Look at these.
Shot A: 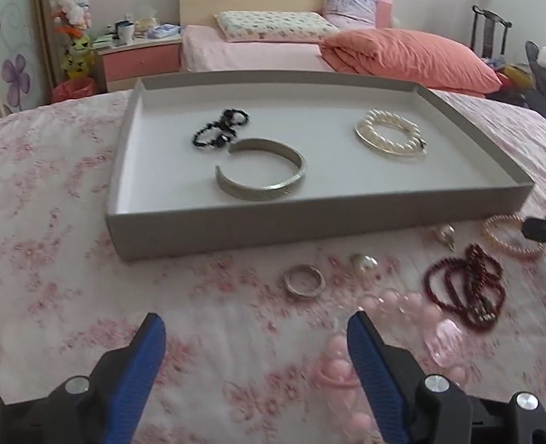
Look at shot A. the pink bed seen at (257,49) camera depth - 1486 mm.
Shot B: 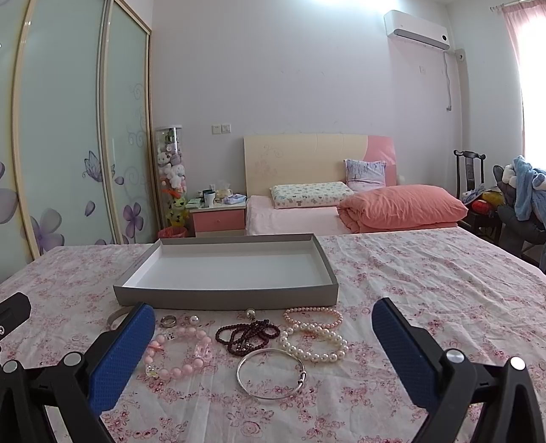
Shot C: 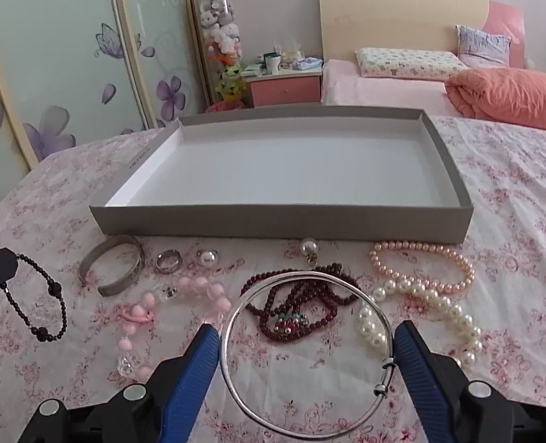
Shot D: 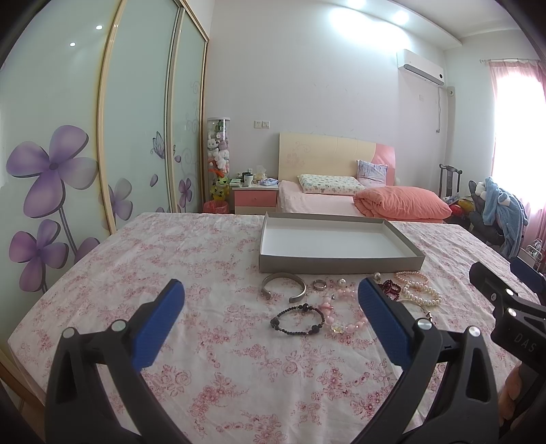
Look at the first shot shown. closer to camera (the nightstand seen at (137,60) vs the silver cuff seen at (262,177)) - The silver cuff.
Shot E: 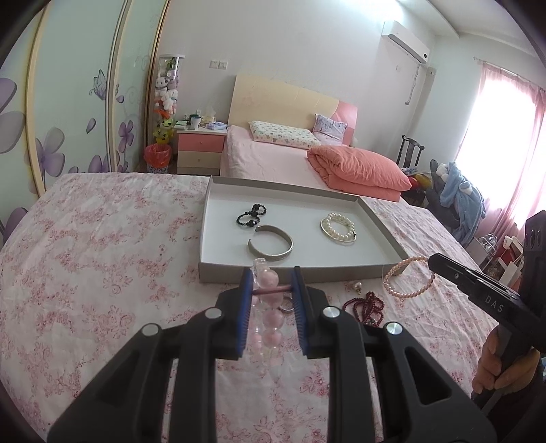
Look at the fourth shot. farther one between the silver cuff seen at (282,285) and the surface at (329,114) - The surface at (329,114).
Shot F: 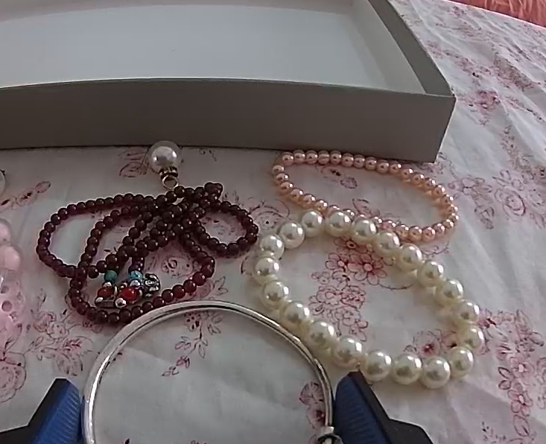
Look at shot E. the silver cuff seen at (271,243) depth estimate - 308 mm.
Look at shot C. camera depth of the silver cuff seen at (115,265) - 252 mm.
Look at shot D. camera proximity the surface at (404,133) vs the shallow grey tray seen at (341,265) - The shallow grey tray seen at (341,265).
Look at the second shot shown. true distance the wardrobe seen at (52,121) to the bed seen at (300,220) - 1606 mm.
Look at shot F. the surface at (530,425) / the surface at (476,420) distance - 21 mm.
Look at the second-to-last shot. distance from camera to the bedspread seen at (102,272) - 188 mm.
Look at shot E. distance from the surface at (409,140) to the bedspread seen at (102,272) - 3002 mm.
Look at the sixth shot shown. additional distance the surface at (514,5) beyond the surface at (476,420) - 847 mm.
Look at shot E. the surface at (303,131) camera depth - 2019 mm.
